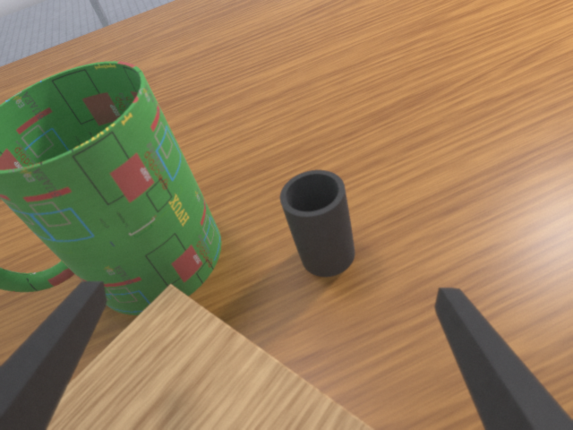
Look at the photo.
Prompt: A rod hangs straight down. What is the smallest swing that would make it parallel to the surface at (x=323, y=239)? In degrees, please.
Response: 1 degree

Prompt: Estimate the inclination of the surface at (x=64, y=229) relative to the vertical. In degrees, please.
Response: 0 degrees

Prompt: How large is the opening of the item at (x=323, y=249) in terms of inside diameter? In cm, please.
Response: 2.5cm

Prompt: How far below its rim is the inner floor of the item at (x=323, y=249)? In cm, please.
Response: 4.5cm

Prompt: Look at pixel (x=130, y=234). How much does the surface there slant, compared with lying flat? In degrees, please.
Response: 89 degrees

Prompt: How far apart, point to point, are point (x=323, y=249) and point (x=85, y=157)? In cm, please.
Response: 10.9cm

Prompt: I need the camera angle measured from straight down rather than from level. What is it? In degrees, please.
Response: 45 degrees

